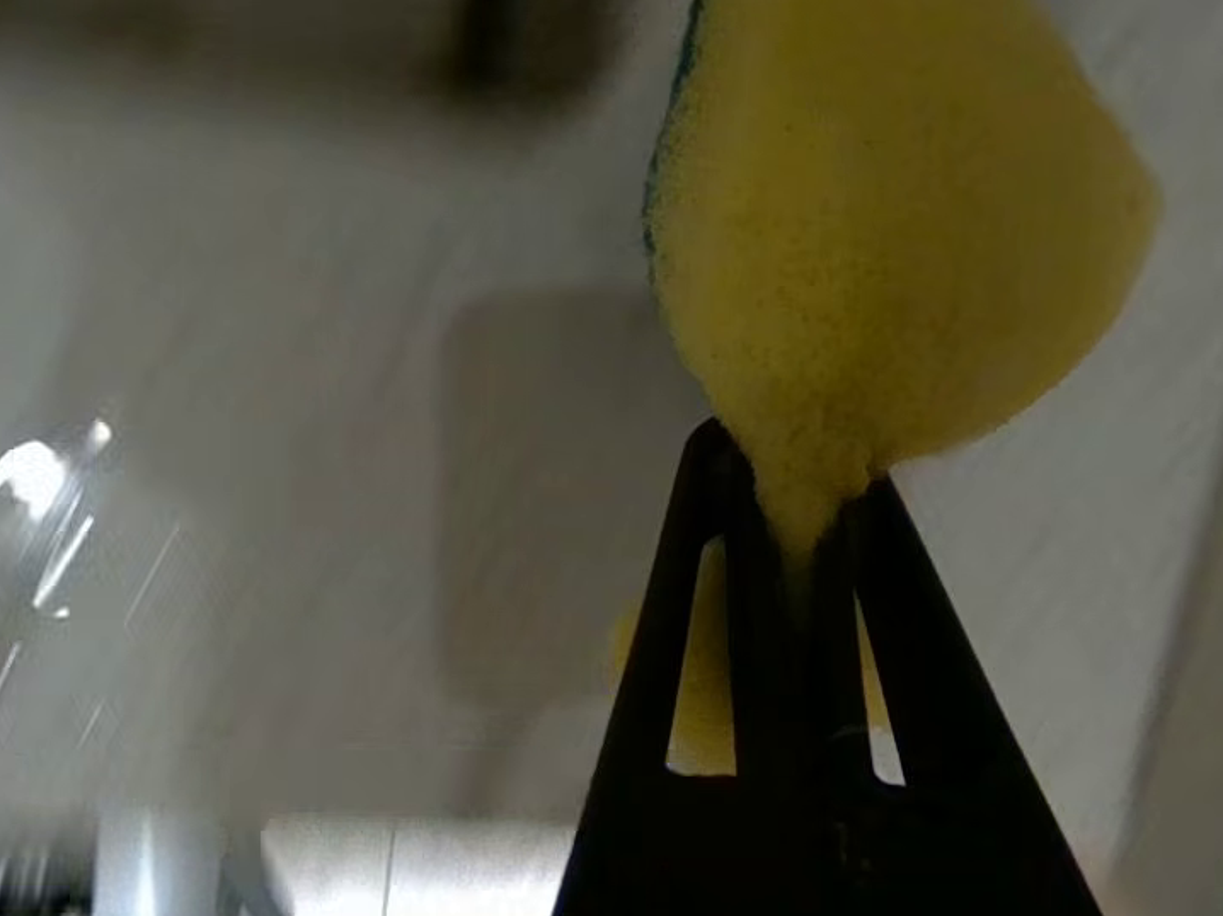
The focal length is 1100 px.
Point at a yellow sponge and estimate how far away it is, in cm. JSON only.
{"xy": [893, 67], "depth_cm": 10.0}
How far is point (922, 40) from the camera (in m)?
0.10
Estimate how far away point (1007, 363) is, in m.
0.11
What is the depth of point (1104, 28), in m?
0.16
